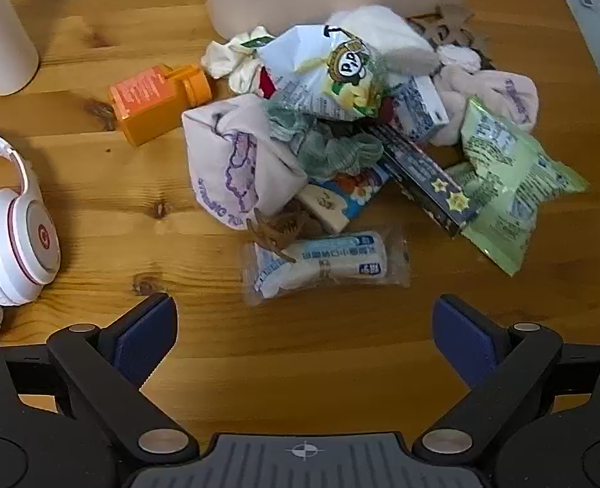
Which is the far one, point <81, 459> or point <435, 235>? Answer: point <435, 235>
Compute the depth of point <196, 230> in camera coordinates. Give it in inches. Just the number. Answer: 15.5
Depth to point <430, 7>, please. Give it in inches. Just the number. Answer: 17.6
